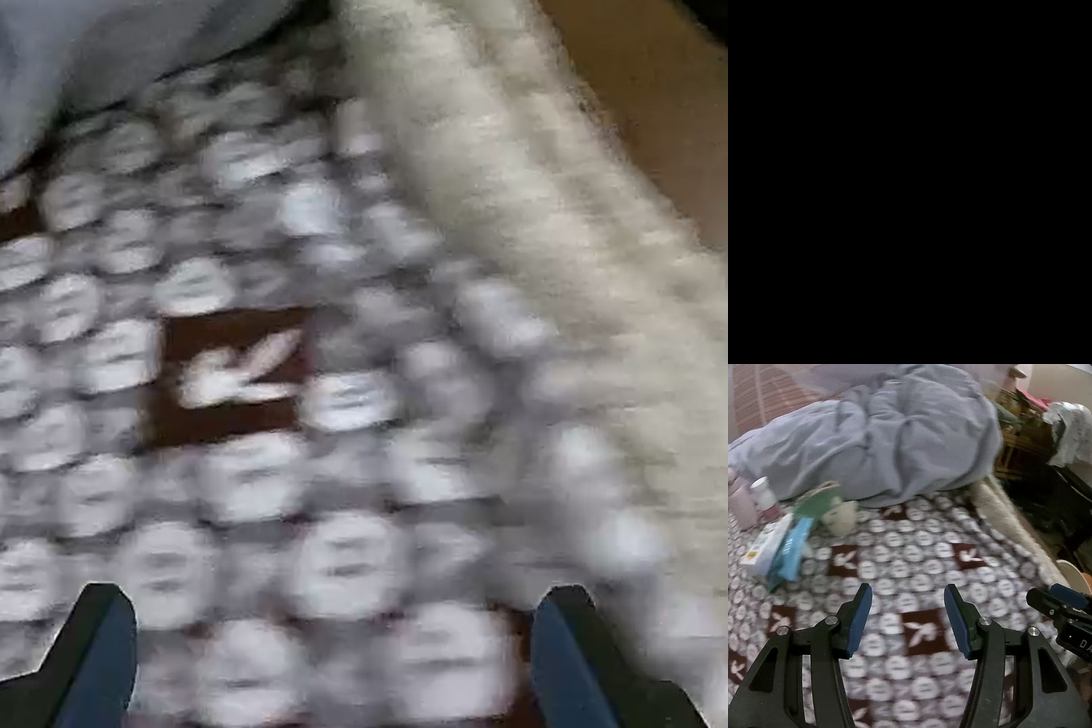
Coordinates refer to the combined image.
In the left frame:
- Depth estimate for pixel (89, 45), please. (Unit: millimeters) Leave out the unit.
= 279
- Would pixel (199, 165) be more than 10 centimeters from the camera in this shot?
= yes
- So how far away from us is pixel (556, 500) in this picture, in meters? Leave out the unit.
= 0.156
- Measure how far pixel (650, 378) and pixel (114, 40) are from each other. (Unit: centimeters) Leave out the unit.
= 22.5
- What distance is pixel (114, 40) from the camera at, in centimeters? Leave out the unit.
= 28.2
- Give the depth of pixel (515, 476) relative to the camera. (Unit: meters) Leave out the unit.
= 0.181
